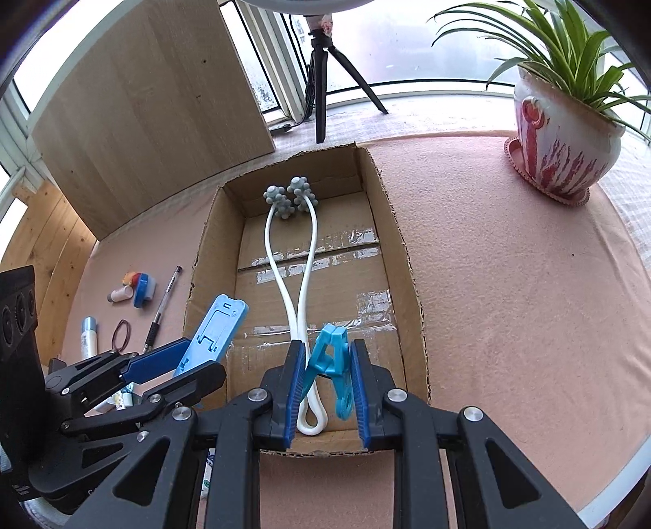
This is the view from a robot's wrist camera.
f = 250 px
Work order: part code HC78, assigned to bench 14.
[request] Taking the cardboard box at pixel (403, 261) as the reference, how far behind it is the pink cloth at pixel (509, 285) in depth? No need to be exact. Say it as you would aloud.
[reply] Three centimetres.
[request] How far is it from the spot at pixel (214, 328) over to the pink cloth at pixel (509, 285)? No need to be exact. Say it as you would aloud.
[reply] Twenty-five centimetres.
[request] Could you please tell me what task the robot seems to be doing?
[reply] Handling a blue clip over an open box
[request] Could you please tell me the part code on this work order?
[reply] HC78
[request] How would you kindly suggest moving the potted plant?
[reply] Lift it by the pot, keeping it upright
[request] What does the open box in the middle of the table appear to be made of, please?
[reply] It appears to be made of brown cardboard.
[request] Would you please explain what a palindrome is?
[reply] A palindrome is a word or phrase that reads the same forwards and backwards, such as "level".
[request] How much distance separates the camera from the blue clip at pixel (334, 362)? No need to be exact. Say it as you would aloud.
[reply] Eleven centimetres.
[request] From the viewpoint of this shot, is the spot at pixel (393, 121) under 88 centimetres away? Reply YES or NO.
[reply] YES.
